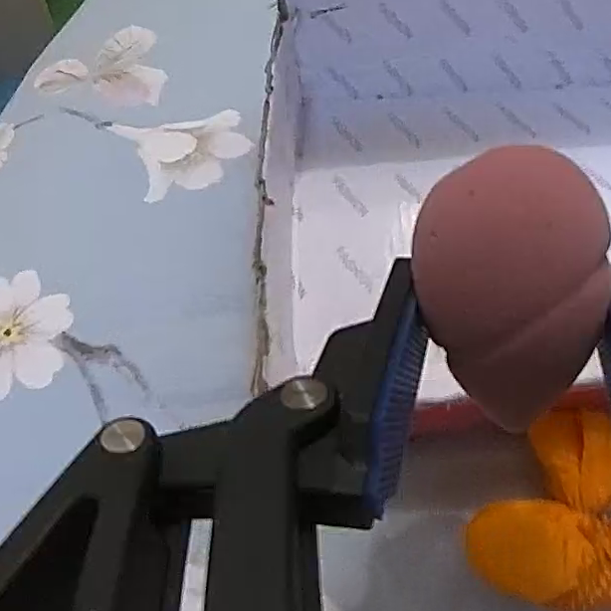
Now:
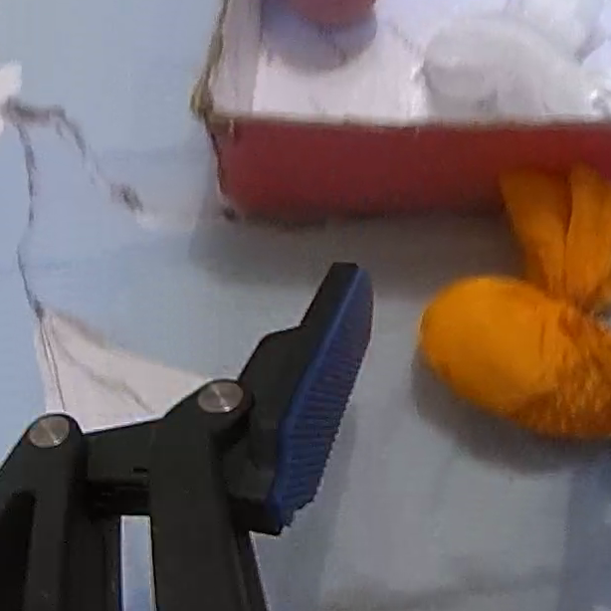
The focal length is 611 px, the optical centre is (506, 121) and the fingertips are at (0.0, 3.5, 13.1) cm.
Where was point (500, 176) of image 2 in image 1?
[521, 426]
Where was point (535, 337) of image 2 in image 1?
[559, 547]
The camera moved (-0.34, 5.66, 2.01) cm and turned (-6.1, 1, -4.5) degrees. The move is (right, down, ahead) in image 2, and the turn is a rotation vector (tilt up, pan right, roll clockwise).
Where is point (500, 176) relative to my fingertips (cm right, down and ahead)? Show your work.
In image 1: (521, 426)
Lens distortion: too large to triangulate
Depth ≈ 15.9 cm
Right of the camera = (x - centre x) · depth / focal length = (500 - 506) · 15.9 / 611 = -0.2 cm
Down from the camera = (y - centre y) · depth / focal length = (176 - 121) · 15.9 / 611 = 1.4 cm
From the fingertips = (right, down, depth) - fingertips = (-0.2, 1.4, 15.9) - (0.0, 3.5, 13.1) = (-0.2, -2.1, 2.8) cm
Between the fingers? no
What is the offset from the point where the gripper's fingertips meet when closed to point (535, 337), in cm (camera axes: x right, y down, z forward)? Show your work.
In image 1: (559, 547)
Lens distortion: too large to triangulate
Depth ≈ 13.3 cm
Right of the camera ≈ 0.7 cm
Down from the camera ≈ 4.9 cm
From the fingertips = (right, down, depth) - fingertips = (0.7, 4.9, 13.3) - (0.0, 3.5, 13.1) = (0.7, 1.4, 0.2) cm
Between the fingers? maybe
